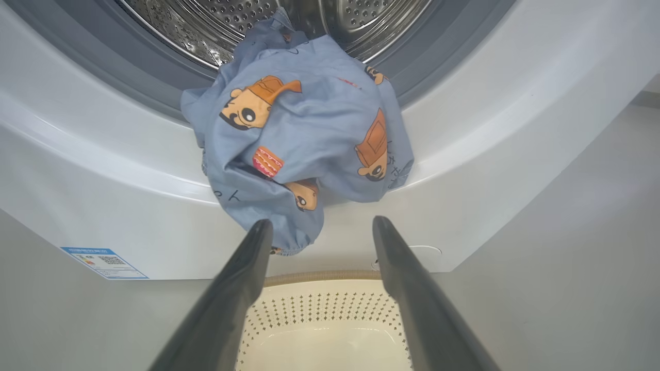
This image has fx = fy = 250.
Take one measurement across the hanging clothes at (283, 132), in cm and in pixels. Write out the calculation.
Physical size ≈ 13.6 cm
Opposite edges: (208, 181), (378, 72)
Apparent size = √((378 − 208)² + (181 − 72)²) = 202 px
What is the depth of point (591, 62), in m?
0.157
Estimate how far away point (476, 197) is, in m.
0.260
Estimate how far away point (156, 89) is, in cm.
17.3
